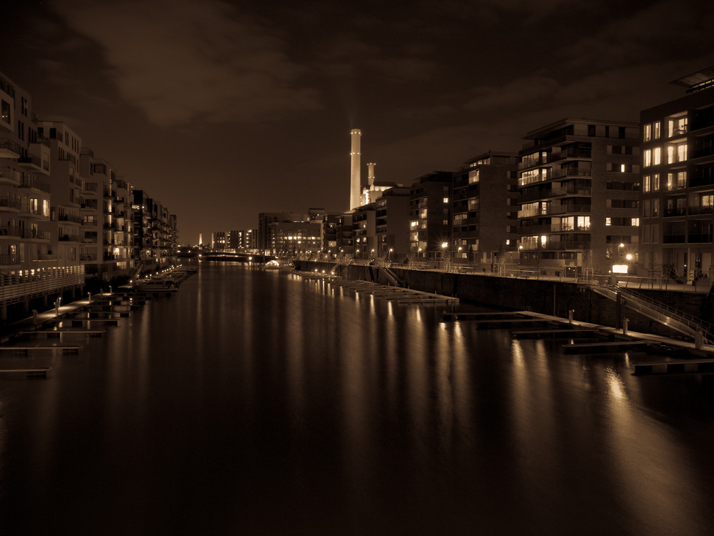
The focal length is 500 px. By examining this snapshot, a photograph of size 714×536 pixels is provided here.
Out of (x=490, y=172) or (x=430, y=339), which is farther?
(x=490, y=172)

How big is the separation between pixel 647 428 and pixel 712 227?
27275mm

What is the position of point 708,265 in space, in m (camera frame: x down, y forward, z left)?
(-0.19, 37.53, -26.56)

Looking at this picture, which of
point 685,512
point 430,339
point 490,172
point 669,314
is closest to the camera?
point 685,512

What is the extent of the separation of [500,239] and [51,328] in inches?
2427

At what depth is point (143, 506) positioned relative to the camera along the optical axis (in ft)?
38.0

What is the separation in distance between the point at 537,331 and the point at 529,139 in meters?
38.6

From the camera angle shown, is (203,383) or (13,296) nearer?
(203,383)

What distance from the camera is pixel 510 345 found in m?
31.3

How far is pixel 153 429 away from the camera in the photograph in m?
16.6

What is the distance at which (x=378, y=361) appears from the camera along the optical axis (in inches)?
1089

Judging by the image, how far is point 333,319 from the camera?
45.6m

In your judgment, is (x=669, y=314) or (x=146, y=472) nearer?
(x=146, y=472)

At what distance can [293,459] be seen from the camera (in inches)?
561

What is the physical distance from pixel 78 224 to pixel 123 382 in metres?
46.8

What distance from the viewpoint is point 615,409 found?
61.8ft

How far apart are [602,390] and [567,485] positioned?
32.1 feet

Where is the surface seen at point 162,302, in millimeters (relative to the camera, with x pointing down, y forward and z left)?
(4070, 58406, 22868)

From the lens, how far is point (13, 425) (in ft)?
53.9

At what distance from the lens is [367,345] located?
32625mm

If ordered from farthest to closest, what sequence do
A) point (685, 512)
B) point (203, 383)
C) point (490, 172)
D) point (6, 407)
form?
point (490, 172), point (203, 383), point (6, 407), point (685, 512)

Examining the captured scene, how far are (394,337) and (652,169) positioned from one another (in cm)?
2735

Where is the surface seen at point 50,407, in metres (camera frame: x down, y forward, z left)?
(5.18, 18.44, 11.38)
